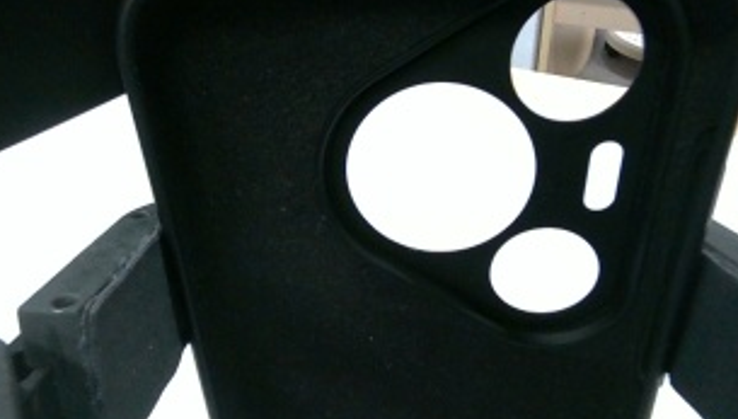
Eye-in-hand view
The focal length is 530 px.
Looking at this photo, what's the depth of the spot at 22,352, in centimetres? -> 6.6
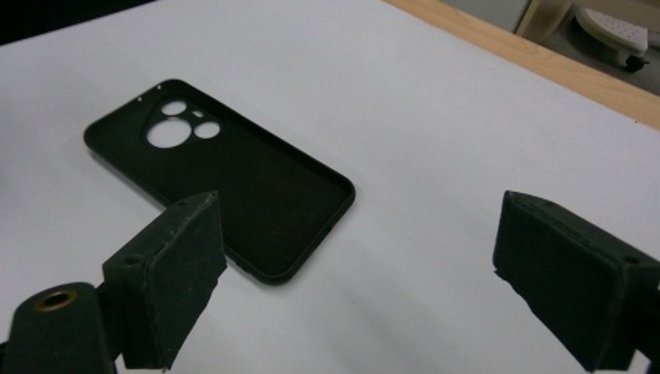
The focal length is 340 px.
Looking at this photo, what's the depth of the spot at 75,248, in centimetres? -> 17.7
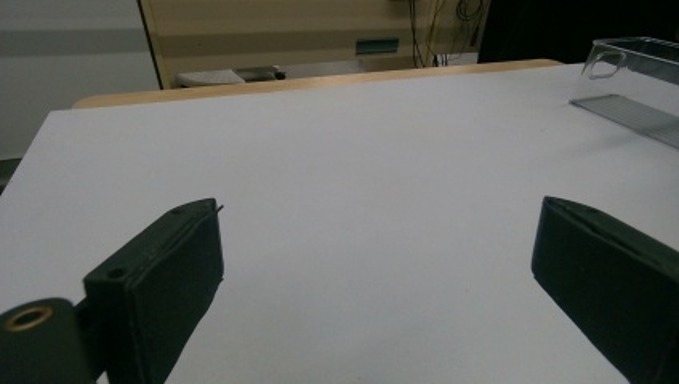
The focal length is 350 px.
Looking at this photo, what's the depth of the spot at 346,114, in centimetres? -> 37.1
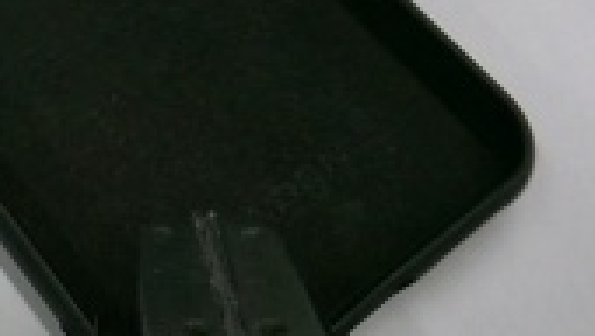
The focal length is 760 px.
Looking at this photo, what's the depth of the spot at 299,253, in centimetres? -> 12.0
